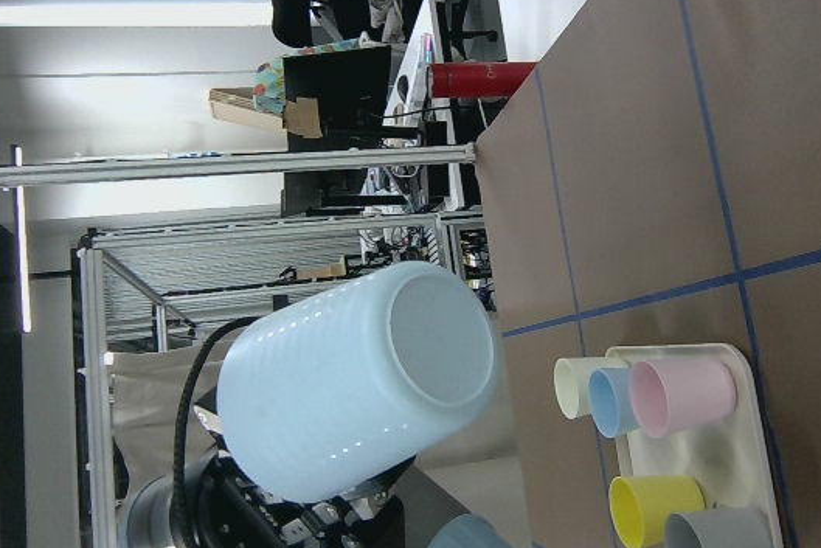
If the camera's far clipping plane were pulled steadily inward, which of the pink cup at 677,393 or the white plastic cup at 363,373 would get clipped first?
the pink cup
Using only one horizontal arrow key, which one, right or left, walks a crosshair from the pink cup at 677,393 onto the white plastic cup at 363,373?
left
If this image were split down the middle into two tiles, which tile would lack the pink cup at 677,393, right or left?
left
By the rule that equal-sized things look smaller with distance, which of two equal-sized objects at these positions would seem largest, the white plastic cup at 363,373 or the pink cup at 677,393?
the white plastic cup
